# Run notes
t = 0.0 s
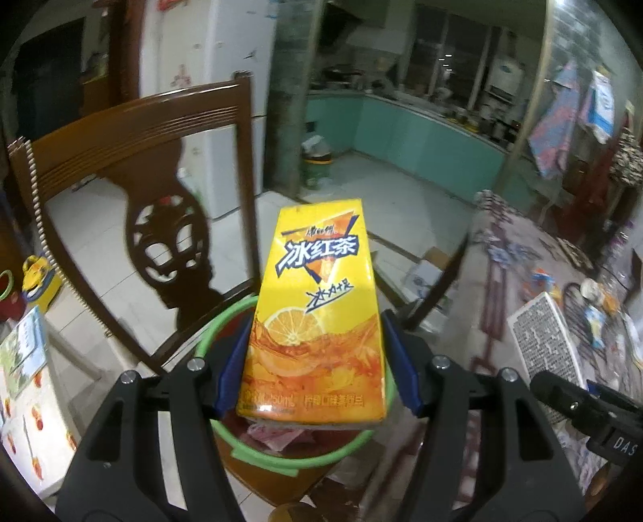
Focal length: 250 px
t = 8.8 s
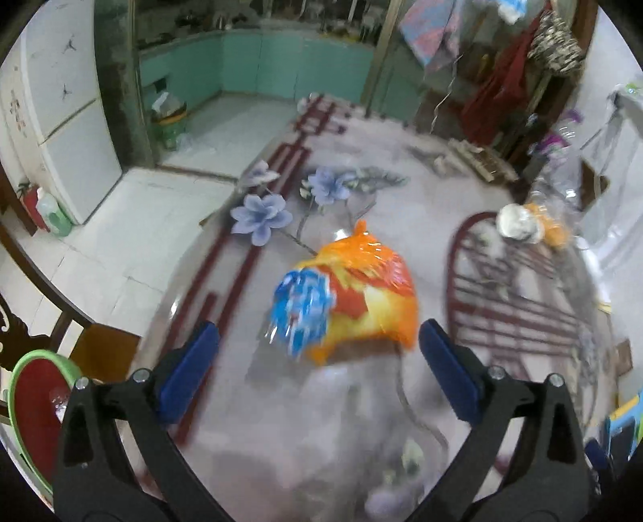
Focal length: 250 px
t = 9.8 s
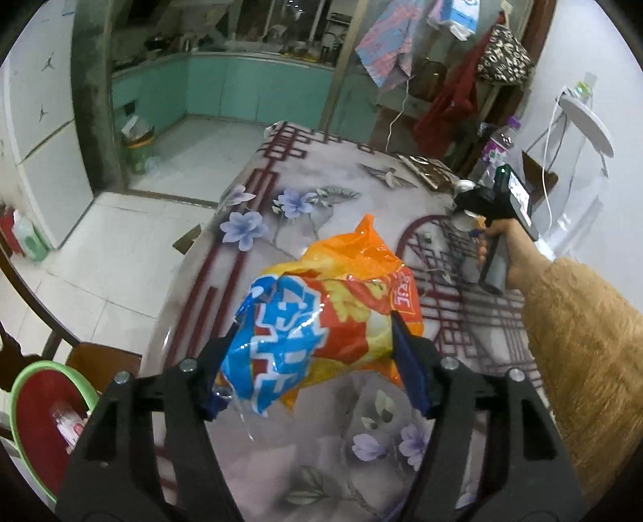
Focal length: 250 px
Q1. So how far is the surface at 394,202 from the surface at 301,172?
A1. It comes to 17.3 cm.

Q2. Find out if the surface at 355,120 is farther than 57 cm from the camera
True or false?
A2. True.

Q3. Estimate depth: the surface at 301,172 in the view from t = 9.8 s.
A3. I'd say 41.0 cm.

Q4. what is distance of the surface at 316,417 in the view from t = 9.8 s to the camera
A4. The camera is 17.5 cm from the surface at 316,417 in the view from t = 9.8 s.

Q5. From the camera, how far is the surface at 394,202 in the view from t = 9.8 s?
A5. About 42.4 cm.

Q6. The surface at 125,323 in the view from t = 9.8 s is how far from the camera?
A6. Close to 78.2 cm.

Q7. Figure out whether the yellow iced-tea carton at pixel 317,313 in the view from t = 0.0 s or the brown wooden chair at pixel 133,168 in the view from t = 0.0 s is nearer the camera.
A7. I'd say the yellow iced-tea carton.

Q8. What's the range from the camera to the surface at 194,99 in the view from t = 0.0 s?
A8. Around 29.5 cm.

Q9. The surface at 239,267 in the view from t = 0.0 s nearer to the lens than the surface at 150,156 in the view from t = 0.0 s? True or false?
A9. False.

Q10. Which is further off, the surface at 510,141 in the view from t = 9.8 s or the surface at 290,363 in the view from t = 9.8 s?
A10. My answer is the surface at 510,141 in the view from t = 9.8 s.

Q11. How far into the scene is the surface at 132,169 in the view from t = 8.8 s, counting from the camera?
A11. Estimated at 126.9 cm.

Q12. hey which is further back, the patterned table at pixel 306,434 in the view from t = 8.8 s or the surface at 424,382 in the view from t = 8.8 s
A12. I think the surface at 424,382 in the view from t = 8.8 s.

